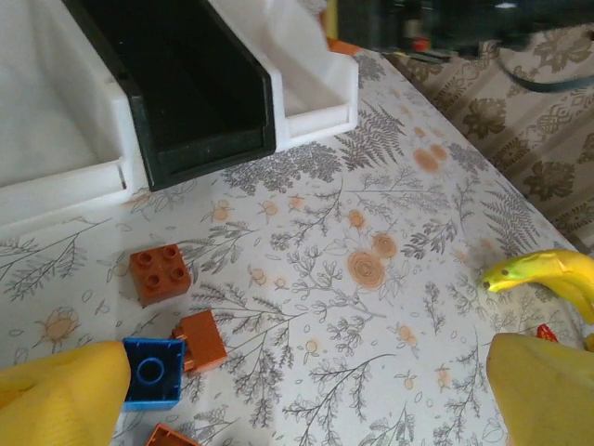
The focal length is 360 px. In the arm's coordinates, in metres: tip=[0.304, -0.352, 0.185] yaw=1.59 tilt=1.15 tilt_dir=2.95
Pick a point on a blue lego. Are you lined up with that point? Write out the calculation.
Blue lego: at (152, 372)
Where the gripper would land if lowered vertically: (193, 435)
Error right in the picture ≈ -0.033 m
Error up in the picture ≈ 0.024 m
Picture right, in the arm's axes = (cos(yaw), sin(yaw)) = (cos(1.59), sin(1.59)) = (-0.019, 1.000)
Picture up, in the arm's axes = (-sin(yaw), cos(yaw)) = (-1.000, -0.019)
Move = error right * picture right + error up * picture up = -0.033 * (-0.019, 1.000) + 0.024 * (-1.000, -0.019) = (-0.023, -0.033) m
Target = tip + move = (0.304, -0.352) + (-0.023, -0.033) = (0.281, -0.385) m
Distance to move = sqrt((-0.023)^2 + (-0.033)^2) = 0.040 m
Lined up (within 0.02 m)? 0.040 >= 0.02, so no
